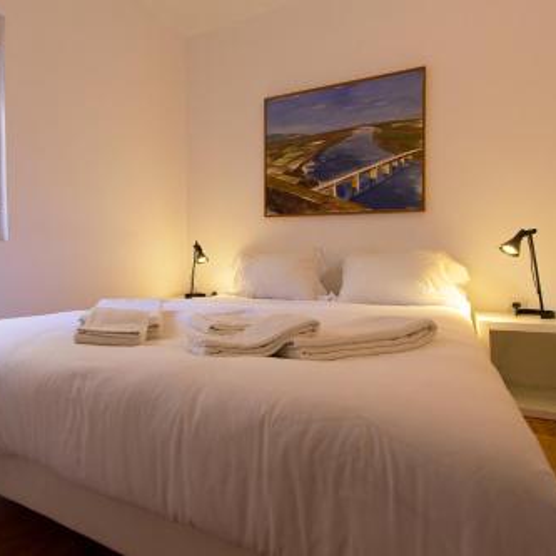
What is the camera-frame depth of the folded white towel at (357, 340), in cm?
106.9
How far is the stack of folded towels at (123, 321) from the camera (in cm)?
127.9
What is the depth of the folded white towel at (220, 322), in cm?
122.5
